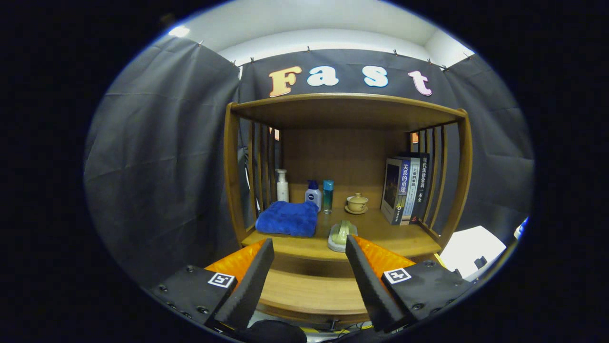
Question: Can you tell how far the blue-capped white bottle near (313,194) is from the camera?
Answer: The blue-capped white bottle near (313,194) sits about 57.1 centimeters away.

Question: Measure how much further back the white pump bottle near (282,186) is relative to the countertop near (380,241).
Answer: Estimated 21.7 centimeters.

Question: Estimate the distance from the camera to the saucer near (357,211).
Answer: About 55.3 centimeters.

Question: How far off is the saucer near (357,211) from the countertop near (380,241)?
Answer: About 20.2 centimeters, straight-line.

Question: When you look at this photo, can you tell me which of the two, the folded blue towel near (287,218) or the spot at (278,139), is positioned farther away from the camera that took it?
Answer: Farther: the spot at (278,139)

Question: Verify: the spot at (275,98) has smaller depth from the camera than the spot at (222,184). Answer yes or no.
Answer: Yes

Question: Please tell me whether the drawer near (309,292) or the spot at (214,224) is farther from the camera.
Answer: The spot at (214,224) is the farther one.

